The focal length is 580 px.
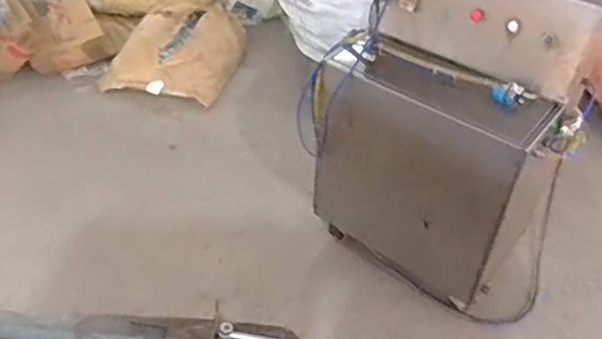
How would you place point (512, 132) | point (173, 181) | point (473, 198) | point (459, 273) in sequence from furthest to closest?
point (173, 181)
point (459, 273)
point (473, 198)
point (512, 132)

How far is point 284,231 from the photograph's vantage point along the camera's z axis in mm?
2208

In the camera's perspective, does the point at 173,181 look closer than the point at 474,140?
No

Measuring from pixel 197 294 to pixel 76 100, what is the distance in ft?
4.426

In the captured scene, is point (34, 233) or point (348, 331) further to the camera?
point (34, 233)

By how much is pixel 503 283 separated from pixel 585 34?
85.1cm

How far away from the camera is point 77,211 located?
229.6 cm

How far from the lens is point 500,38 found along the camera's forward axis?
5.194 feet

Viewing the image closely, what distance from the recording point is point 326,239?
2.113m

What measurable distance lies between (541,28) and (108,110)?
1946 mm

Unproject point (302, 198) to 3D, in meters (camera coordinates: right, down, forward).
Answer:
(0.012, 0.119, 2.282)

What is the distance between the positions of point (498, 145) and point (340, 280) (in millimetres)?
690

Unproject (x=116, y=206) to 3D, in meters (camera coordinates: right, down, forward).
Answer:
(-0.737, 0.155, 2.374)

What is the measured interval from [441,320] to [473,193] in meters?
0.466

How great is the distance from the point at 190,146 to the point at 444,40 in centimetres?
131.6

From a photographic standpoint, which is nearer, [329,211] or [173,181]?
[329,211]

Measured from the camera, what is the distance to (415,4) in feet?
5.501

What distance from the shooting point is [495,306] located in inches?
72.00

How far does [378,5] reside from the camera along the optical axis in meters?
1.744

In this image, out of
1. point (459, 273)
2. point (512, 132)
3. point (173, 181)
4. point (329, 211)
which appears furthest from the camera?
point (173, 181)

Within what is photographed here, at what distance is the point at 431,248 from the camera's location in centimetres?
181.5

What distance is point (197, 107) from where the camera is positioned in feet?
9.006

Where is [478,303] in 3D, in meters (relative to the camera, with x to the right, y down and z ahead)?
(0.573, 0.432, 1.830)
